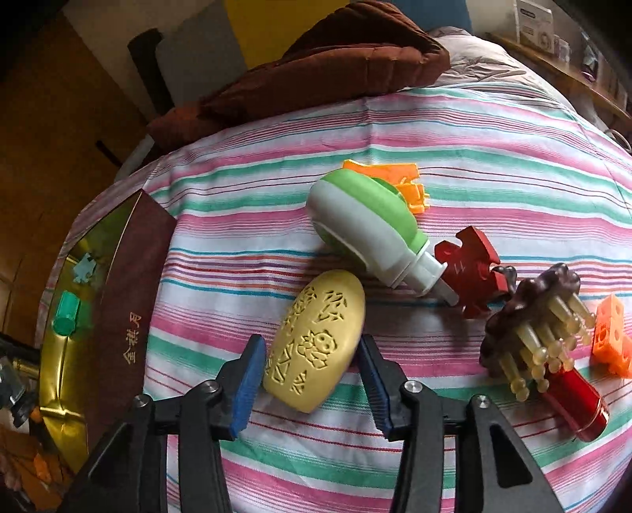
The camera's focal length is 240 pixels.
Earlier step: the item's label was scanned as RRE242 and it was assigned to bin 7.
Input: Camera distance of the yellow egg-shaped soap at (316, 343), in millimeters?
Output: Its depth is about 101 mm.
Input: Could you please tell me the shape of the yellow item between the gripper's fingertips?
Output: It is oval, like an egg.
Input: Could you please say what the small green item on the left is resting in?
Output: The gold-lined box
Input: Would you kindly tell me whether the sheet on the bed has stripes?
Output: Yes, the sheet is striped.
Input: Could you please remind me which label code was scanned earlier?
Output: RRE242
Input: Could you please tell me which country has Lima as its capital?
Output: Peru
